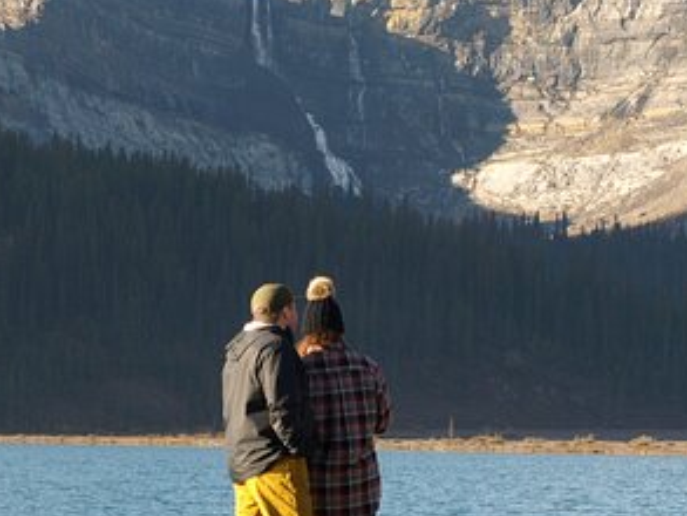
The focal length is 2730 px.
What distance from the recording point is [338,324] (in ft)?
107

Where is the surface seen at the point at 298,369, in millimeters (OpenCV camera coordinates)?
(-513, 1283, 31370)

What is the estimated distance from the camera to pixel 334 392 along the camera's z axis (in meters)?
32.4

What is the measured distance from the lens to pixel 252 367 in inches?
1239

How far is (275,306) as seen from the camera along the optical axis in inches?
1237

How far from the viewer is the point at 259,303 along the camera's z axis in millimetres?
31433

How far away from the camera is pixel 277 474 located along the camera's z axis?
3172cm

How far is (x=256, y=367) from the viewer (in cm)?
3139

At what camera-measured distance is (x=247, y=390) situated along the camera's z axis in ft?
104

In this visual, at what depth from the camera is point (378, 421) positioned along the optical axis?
3278 cm

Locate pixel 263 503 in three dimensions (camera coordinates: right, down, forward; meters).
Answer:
(-0.93, 2.87, 31.87)

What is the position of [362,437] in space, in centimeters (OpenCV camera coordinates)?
(22, 214, 3249)
